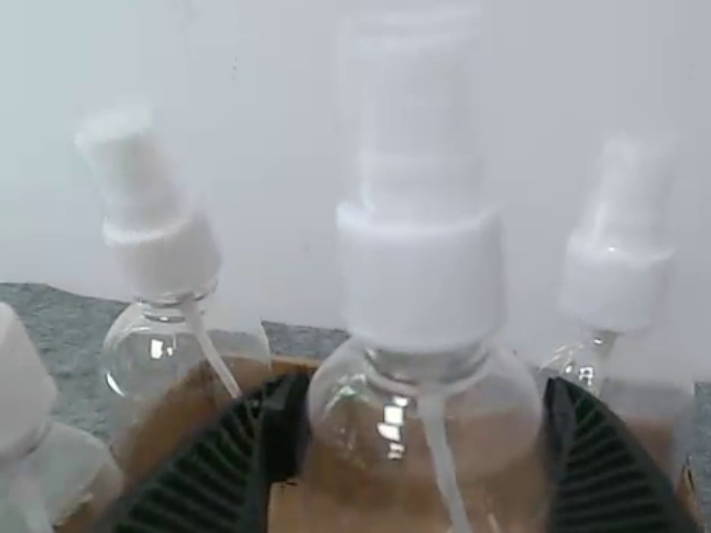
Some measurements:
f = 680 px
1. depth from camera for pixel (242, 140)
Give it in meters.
0.340
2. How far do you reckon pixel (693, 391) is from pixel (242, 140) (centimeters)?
23.7
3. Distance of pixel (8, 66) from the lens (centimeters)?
36.2
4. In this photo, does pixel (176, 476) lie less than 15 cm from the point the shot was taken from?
yes
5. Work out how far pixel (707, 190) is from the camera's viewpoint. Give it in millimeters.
283
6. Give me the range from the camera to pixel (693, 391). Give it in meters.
0.288
